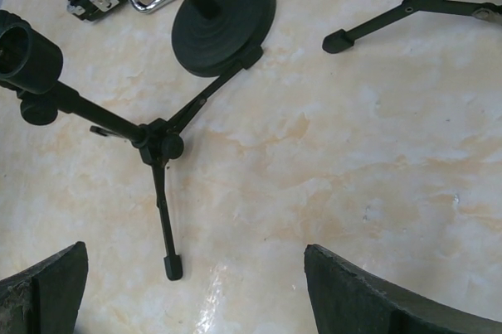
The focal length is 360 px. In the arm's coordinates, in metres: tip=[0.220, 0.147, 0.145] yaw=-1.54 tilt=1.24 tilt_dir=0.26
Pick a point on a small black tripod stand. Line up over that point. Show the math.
Small black tripod stand: pixel (3, 51)
Where the gripper would land: (303, 277)
Gap right in the picture ≈ -0.070 m
Gap up in the picture ≈ 0.092 m
Picture right, in the arm's axes = (cos(yaw), sin(yaw)) = (cos(-1.54), sin(-1.54)) = (0.031, -1.000)
Picture up, in the arm's axes = (-sin(yaw), cos(yaw)) = (1.000, 0.031)
Move = gap right × picture right + gap up × picture up = -0.070 × (0.031, -1.000) + 0.092 × (1.000, 0.031) = (0.090, 0.073) m
New position = tip + move = (0.220, 0.147) + (0.090, 0.073) = (0.310, 0.220) m
Distance to move = √(0.090² + 0.073²) = 0.116 m
Lined up before moving (within 0.02 m)? 0.116 ≥ 0.02, so no
